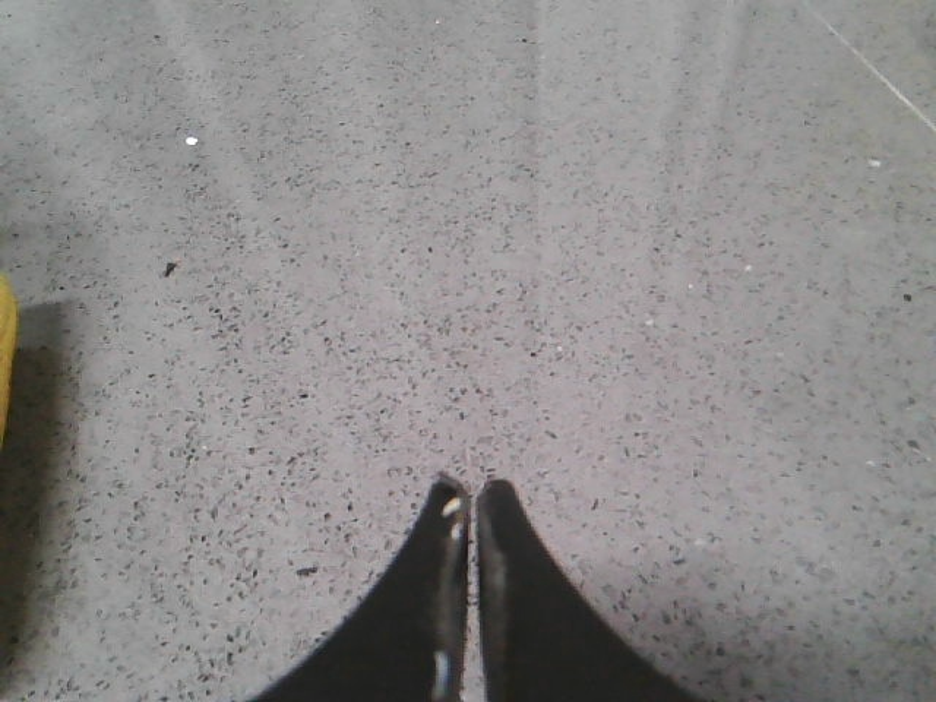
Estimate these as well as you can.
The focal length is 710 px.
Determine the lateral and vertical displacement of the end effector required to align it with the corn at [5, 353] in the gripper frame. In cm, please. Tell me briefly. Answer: You'd move 15.9 cm left and 2.2 cm down.
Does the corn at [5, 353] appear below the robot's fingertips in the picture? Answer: No.
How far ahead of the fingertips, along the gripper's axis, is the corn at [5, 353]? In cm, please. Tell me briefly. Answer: Roughly 13.3 cm.
